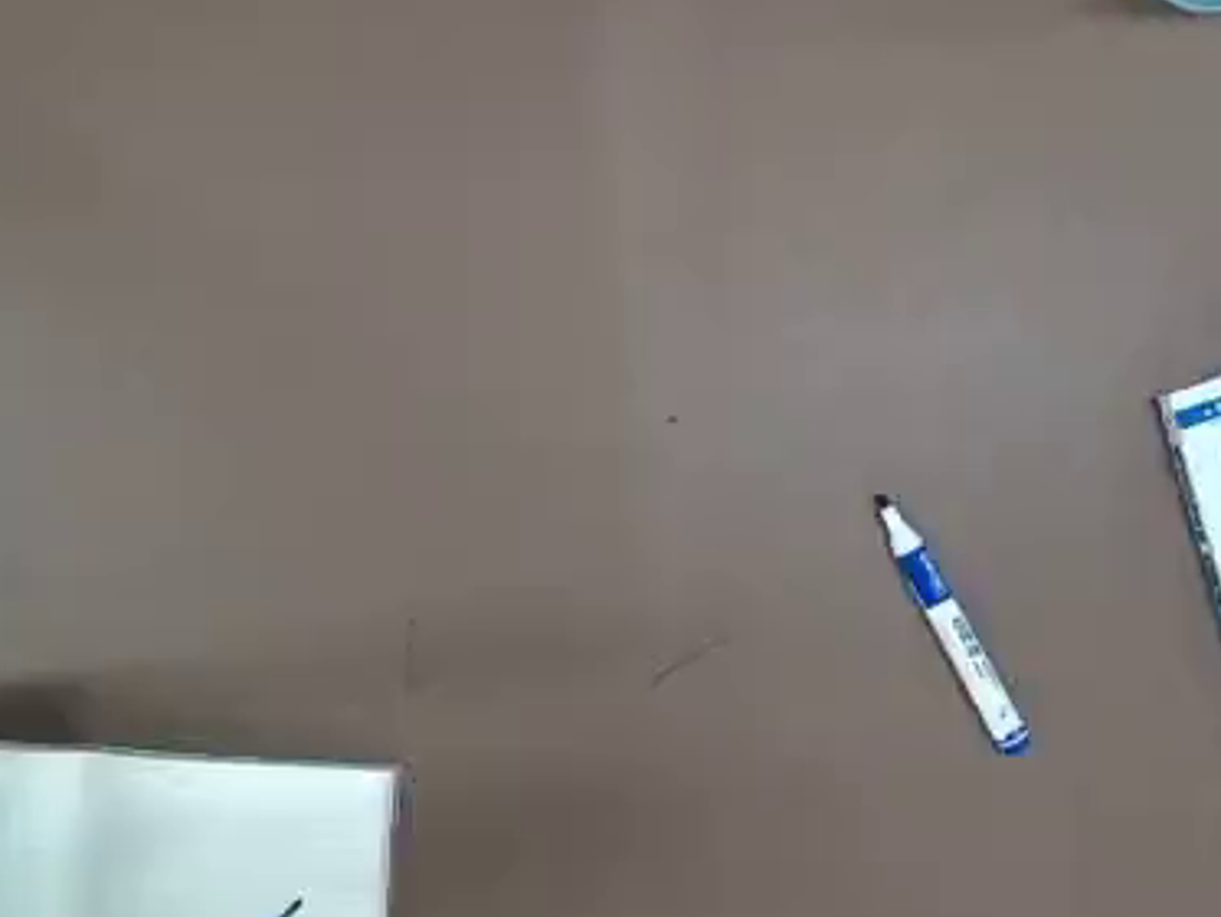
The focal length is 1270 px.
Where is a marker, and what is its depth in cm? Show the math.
Location: (1003, 722)
Edges: (879, 495), (1019, 751)
Size in pixels = √((1019 − 879)² + (751 − 495)²) = 292 px
Physical size ≈ 13.8 cm
Distance = focal length × physical size / size in pixels = 1270 × 13.8 / 292 = 60.0 cm
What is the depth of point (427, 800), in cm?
60.1
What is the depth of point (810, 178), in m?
0.604
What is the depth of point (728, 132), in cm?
60.3
